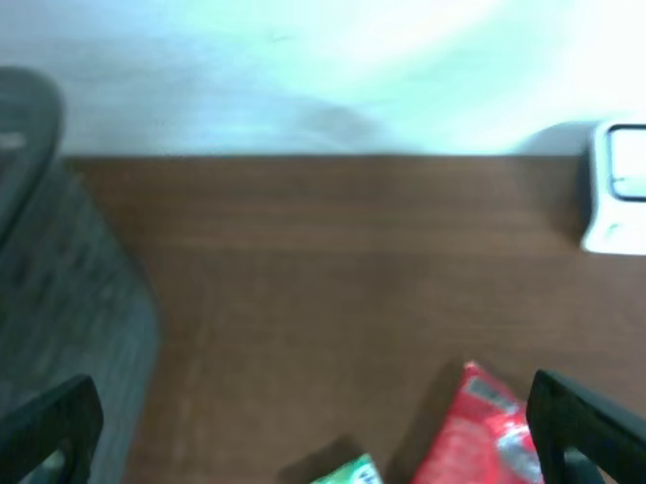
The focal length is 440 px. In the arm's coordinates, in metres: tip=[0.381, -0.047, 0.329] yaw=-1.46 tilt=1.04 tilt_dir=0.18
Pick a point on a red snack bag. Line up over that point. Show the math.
Red snack bag: at (482, 452)
Going straight down, the gripper lands: below the image
Error right in the image ≈ 0.106 m
Error up in the image ≈ 0.027 m
Image right, in the arm's axes = (cos(yaw), sin(yaw)) = (cos(-1.46), sin(-1.46)) = (0.111, -0.994)
Image up, in the arm's axes = (-sin(yaw), cos(yaw)) = (0.994, 0.111)
Move = error right × image right + error up × image up = 0.106 × (0.111, -0.994) + 0.027 × (0.994, 0.111) = (0.039, -0.102) m
Target = tip + move = (0.381, -0.047) + (0.039, -0.102) = (0.420, -0.149) m
Distance to move = √(0.039² + (-0.102)²) = 0.109 m
Lined up before the move (within 0.02 m)? 0.109 ≥ 0.02, so no
